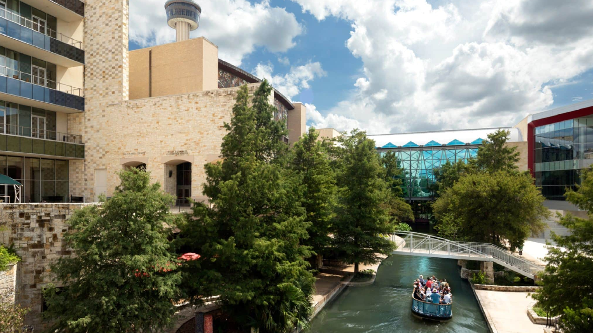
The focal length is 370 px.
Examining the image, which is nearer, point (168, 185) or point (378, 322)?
point (378, 322)

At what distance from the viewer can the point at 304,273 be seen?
16185 mm

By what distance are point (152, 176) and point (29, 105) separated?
9.59 m

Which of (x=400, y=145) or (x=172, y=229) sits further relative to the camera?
(x=400, y=145)

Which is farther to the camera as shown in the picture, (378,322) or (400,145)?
(400,145)

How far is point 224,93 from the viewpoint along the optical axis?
23831 millimetres

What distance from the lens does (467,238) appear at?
28623mm

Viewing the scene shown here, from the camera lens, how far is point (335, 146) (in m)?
37.5

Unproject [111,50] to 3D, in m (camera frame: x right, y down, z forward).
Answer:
(-13.57, -8.50, 25.84)

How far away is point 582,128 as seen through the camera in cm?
3832

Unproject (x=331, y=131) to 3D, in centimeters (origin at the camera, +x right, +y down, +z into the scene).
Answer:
(593, -605, 6365)

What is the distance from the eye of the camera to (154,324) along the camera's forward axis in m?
12.2

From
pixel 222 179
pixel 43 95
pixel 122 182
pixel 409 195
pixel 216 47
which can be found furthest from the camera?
pixel 409 195

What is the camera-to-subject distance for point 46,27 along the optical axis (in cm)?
2514

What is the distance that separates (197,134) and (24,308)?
44.9 ft

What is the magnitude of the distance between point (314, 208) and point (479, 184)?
1294 centimetres

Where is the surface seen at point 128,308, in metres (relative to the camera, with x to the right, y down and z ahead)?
(-5.34, 4.50, 11.47)

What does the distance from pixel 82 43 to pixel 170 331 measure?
22884mm

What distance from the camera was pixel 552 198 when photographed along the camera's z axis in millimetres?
40770

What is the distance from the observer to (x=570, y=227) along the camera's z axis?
50.1ft

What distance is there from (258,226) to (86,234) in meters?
6.30

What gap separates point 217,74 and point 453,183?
28.2 m

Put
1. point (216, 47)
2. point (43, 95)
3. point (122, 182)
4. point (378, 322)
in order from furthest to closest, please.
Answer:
point (216, 47) → point (43, 95) → point (378, 322) → point (122, 182)
